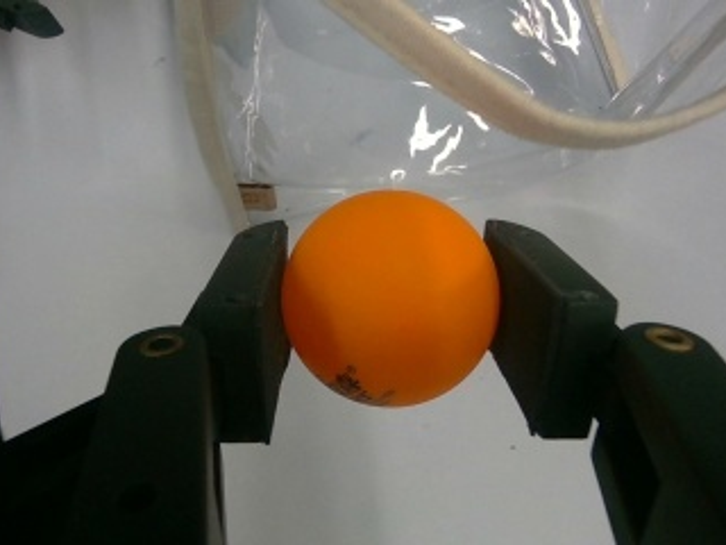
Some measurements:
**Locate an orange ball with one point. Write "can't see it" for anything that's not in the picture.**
x=389, y=298

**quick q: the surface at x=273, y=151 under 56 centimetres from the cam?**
yep

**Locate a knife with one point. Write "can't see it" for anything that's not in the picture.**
can't see it

